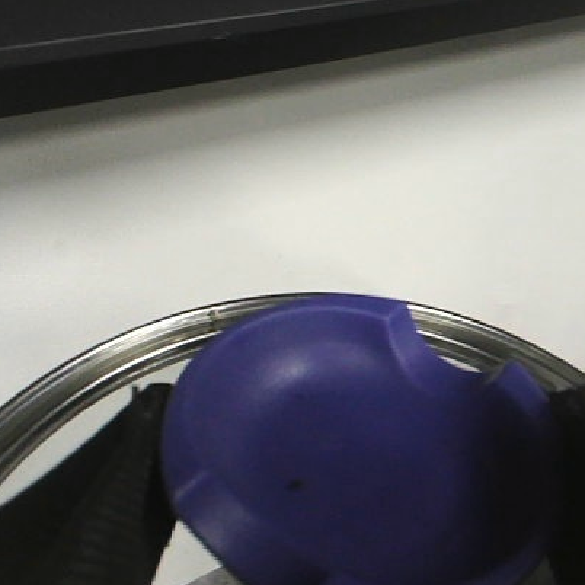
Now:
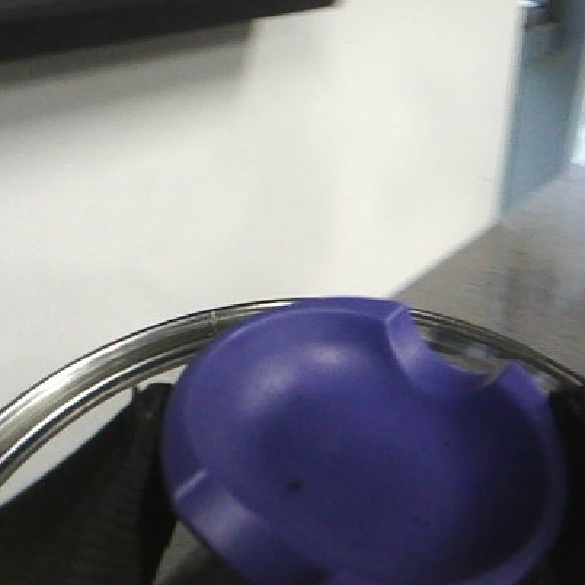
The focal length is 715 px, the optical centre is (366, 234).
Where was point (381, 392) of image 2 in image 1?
moved
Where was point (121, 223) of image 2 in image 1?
[487, 194]
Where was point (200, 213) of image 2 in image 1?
[552, 193]
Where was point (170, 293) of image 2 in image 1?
[516, 266]
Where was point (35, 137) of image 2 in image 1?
[436, 109]
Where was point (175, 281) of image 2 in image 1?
[521, 256]
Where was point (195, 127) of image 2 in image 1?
[563, 109]
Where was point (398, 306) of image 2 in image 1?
moved
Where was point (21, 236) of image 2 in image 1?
[411, 196]
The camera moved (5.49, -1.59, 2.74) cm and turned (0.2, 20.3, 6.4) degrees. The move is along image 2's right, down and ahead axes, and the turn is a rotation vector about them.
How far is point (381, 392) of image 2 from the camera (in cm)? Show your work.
Same point in image 1: it moved, so can't triangulate
Depth by eye ≈ 12.5 cm
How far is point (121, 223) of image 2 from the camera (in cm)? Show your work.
Same point in image 1: (487, 194)
Lens distortion: small
Without the rotation = (487, 194) rotated by (-0.2, -20.3, -6.4) degrees = (226, 197)
Parallax in x = 226 - 121 = 105 px
Pixels from centre = 226 - 366 = -140 px
Depth = (focal length · move right - pixels from centre · move ahead) / parallax = (715 · 5.49 - (-140) · 2.74) / 105 = (3925.35 - (-383.6)) / 105 = 4308.95 / 105 = 41.0 cm
